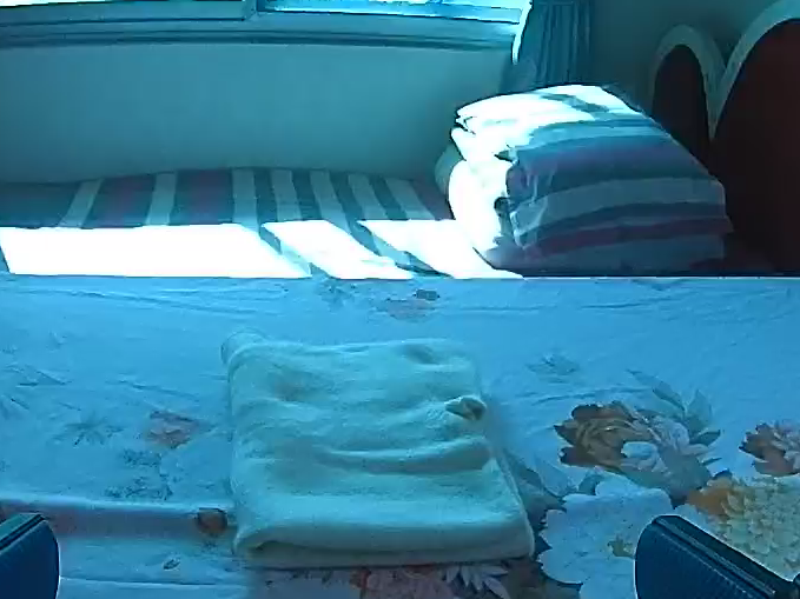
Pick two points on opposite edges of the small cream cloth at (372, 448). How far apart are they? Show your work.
Real span ≈ 18.3 cm
Endpoints: (232, 454), (501, 443)
Apparent span = sqrt((501 - 232)^2 + (454 - 443)^2) = 269 px
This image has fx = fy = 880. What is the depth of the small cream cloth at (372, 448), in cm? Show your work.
Depth = focal length * real span / apparent span = 880 * 18.3 / 269 = 59.9 cm
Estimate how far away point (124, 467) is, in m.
0.61
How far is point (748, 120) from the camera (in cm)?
185.7
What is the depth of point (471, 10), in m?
2.38
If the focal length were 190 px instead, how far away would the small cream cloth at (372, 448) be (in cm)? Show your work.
Depth = focal length * real span / apparent span = 190 * 18.3 / 269 = 12.9 cm
